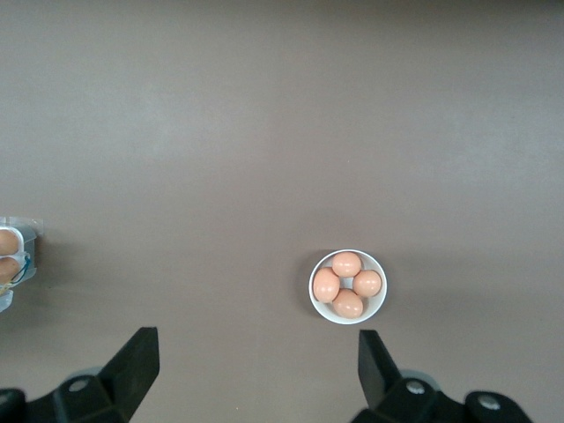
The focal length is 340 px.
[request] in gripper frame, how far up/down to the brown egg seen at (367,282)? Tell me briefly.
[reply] It's 8.7 centimeters down.
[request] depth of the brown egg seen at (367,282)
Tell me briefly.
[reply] It's 51.9 centimeters away.
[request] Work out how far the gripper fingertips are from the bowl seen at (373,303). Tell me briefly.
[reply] 40.7 centimeters from the fingertips.
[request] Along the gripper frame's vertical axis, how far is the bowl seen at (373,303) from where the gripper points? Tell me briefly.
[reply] Move 12.4 centimeters down.
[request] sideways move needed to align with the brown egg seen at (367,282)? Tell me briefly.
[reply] It's 14.0 centimeters right.
